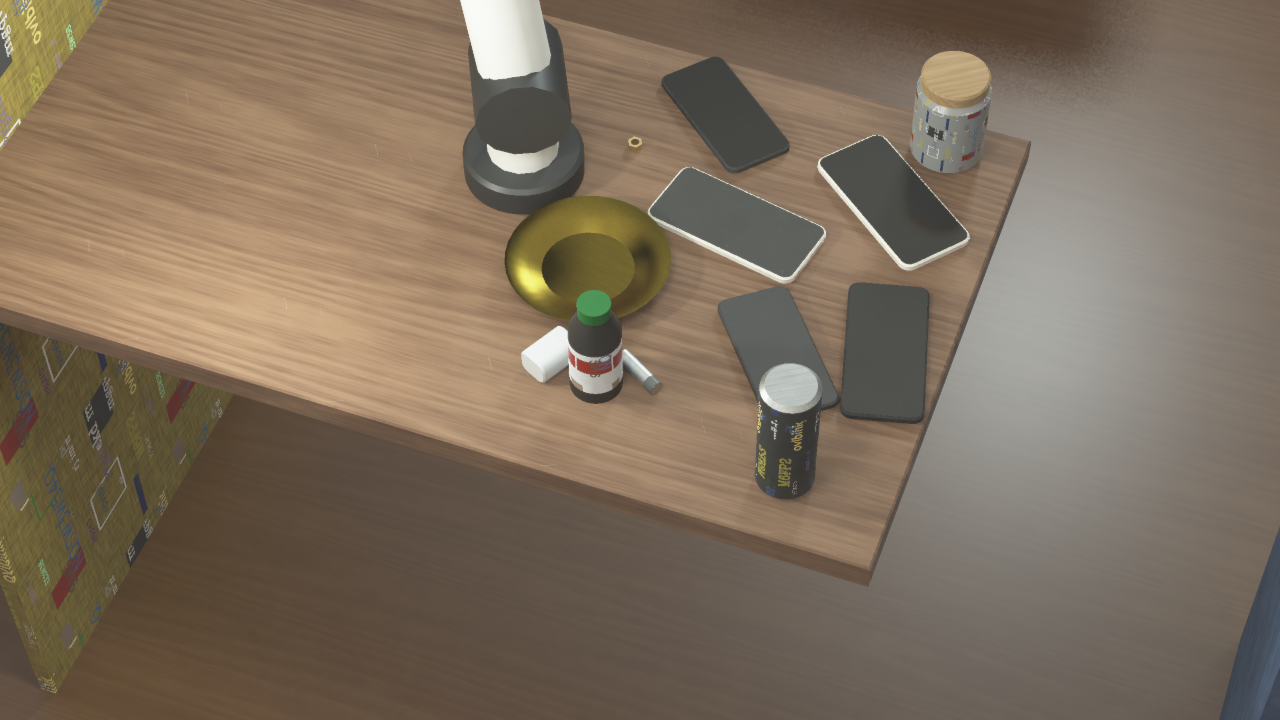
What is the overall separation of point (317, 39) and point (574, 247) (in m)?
0.389

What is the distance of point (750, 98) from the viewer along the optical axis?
2.460 metres

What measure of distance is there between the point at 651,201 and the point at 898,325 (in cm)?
27.8

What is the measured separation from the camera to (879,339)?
2271 mm

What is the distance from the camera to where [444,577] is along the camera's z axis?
301.5 centimetres

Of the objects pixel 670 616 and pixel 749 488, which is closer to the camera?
pixel 749 488

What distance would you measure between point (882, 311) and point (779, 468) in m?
0.236

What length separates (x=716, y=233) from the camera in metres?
2.351

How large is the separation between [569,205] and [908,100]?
1246 millimetres

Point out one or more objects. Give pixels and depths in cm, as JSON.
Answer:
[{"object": "phone", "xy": [737, 225], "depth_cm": 235.7}, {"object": "plate", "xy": [587, 255], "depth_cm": 234.0}]

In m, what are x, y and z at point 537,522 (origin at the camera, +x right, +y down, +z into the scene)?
(-0.127, 0.201, 3.064)

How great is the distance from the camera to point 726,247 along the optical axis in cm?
234.0

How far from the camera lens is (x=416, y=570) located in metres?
3.021

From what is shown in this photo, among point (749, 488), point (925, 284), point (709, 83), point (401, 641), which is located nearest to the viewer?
point (749, 488)

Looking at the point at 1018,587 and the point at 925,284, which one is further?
the point at 1018,587

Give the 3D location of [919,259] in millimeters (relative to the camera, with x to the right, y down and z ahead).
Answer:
(262, -94, 2330)

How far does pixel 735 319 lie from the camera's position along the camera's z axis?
228.6 centimetres

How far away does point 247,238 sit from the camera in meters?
2.361
